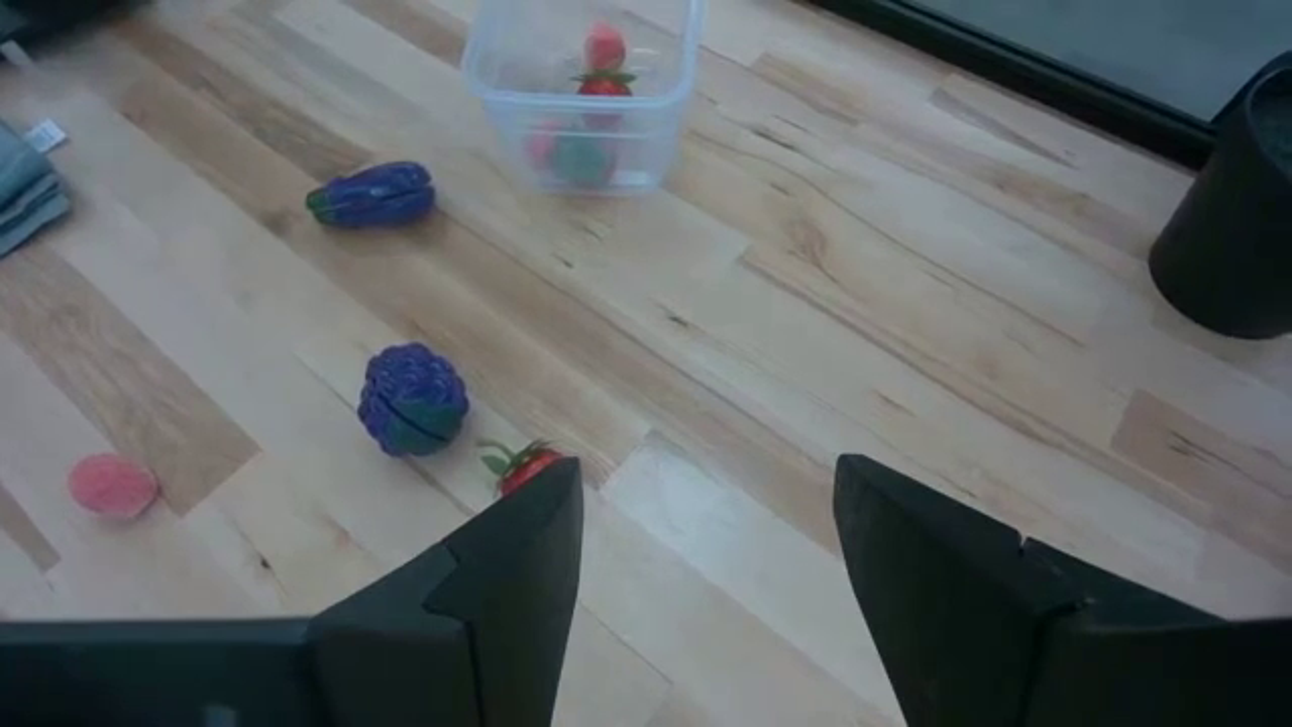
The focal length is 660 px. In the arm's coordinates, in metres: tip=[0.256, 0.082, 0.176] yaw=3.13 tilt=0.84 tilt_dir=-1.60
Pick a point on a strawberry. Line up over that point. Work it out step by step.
Strawberry: pixel (535, 451)
Spot straight below the gripper: (663, 622)
Error right in the image ~ -0.059 m
Error up in the image ~ 0.070 m
Image right, in the arm's axes = (cos(yaw), sin(yaw)) = (cos(3.13), sin(3.13)) = (-1.000, 0.012)
Image up, in the arm's axes = (-sin(yaw), cos(yaw)) = (-0.012, -1.000)
Move = error right * image right + error up * image up = -0.059 * (-1.000, 0.012) + 0.070 * (-0.012, -1.000) = (0.058, -0.071) m
New position = tip + move = (0.256, 0.082) + (0.058, -0.071) = (0.314, 0.011) m
Distance to move = sqrt(0.058**2 + (-0.071)**2) = 0.092 m
Lined up to begin with (within 0.02 m)? 0.092 >= 0.02, so no
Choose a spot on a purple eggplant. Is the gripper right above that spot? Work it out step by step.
Purple eggplant: pixel (378, 198)
Spot straight below the gripper: (663, 622)
Error right in the image ~ -0.165 m
Error up in the image ~ 0.228 m
Image right, in the arm's axes = (cos(yaw), sin(yaw)) = (cos(3.13), sin(3.13)) = (-1.000, 0.012)
Image up, in the arm's axes = (-sin(yaw), cos(yaw)) = (-0.012, -1.000)
Move = error right * image right + error up * image up = -0.165 * (-1.000, 0.012) + 0.228 * (-0.012, -1.000) = (0.162, -0.230) m
New position = tip + move = (0.256, 0.082) + (0.162, -0.230) = (0.418, -0.148) m
Distance to move = sqrt(0.162**2 + (-0.230)**2) = 0.281 m
Lined up (within 0.02 m)? 0.281 >= 0.02, so no
